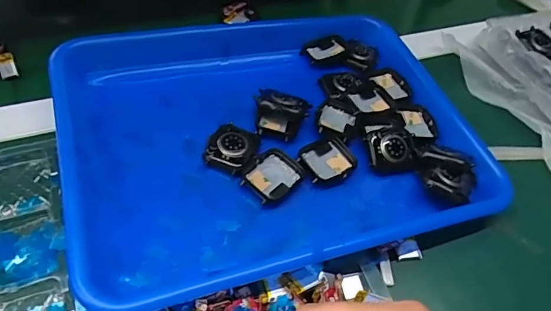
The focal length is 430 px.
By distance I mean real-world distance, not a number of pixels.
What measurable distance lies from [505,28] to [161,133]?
0.34m

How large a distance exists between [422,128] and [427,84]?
0.05m

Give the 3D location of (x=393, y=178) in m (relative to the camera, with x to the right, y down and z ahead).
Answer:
(0.096, 0.019, 0.351)

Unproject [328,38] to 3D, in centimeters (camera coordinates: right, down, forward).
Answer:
(5.5, -12.0, 44.5)

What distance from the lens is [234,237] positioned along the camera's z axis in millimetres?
299

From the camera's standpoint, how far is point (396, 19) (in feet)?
3.36

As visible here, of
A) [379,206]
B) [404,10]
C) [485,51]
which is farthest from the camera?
[404,10]

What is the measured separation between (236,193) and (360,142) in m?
0.12

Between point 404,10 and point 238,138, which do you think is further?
point 404,10

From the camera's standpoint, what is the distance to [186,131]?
1.155 feet

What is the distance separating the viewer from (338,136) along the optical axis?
359mm

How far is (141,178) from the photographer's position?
31.1cm

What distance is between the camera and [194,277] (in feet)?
0.90

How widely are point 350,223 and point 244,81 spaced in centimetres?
17.0

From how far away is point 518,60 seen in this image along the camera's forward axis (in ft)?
1.37

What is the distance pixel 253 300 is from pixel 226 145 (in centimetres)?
11.7

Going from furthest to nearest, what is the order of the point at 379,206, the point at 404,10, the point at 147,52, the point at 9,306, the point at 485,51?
1. the point at 404,10
2. the point at 485,51
3. the point at 147,52
4. the point at 379,206
5. the point at 9,306

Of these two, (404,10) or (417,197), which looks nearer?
(417,197)

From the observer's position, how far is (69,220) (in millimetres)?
262

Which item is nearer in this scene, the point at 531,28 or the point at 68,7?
the point at 531,28

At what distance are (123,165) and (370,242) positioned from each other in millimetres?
189

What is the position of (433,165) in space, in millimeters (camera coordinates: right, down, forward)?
(129, 8, 353)

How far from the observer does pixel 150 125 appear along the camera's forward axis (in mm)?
352
